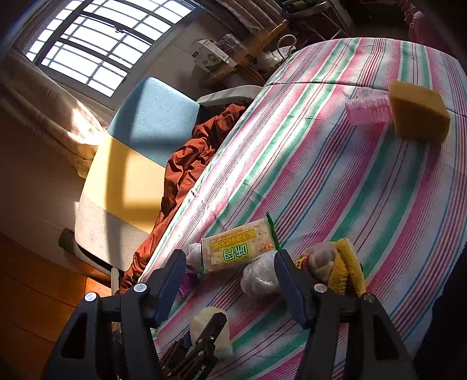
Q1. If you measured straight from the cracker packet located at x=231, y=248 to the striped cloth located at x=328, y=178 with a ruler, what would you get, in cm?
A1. Estimated: 14.8 cm.

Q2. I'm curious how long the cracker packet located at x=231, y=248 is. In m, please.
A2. 0.102 m end to end.

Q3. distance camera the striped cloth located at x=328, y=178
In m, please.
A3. I'd estimate 0.191 m.

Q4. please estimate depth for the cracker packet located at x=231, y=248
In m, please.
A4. The camera is 0.220 m from the cracker packet located at x=231, y=248.

